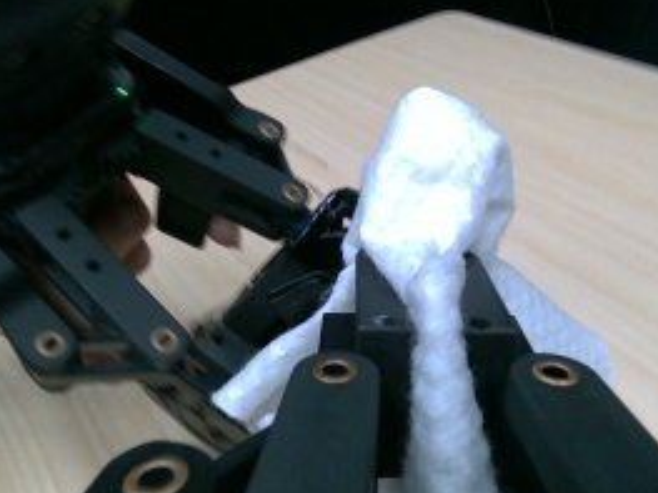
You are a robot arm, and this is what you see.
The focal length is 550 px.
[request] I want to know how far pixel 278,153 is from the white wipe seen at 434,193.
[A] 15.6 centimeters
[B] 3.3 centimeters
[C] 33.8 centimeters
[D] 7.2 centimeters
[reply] [D] 7.2 centimeters
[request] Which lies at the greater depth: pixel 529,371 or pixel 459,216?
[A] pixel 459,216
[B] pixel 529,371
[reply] [A] pixel 459,216
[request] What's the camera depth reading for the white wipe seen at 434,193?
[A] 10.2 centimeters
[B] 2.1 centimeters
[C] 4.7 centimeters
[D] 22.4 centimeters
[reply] [A] 10.2 centimeters
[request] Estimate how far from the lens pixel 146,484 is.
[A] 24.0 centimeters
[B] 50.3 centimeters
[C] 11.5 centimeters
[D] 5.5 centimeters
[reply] [D] 5.5 centimeters
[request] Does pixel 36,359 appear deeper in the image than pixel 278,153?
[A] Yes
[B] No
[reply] [B] No
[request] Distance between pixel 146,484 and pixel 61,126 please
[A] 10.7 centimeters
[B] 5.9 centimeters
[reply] [A] 10.7 centimeters
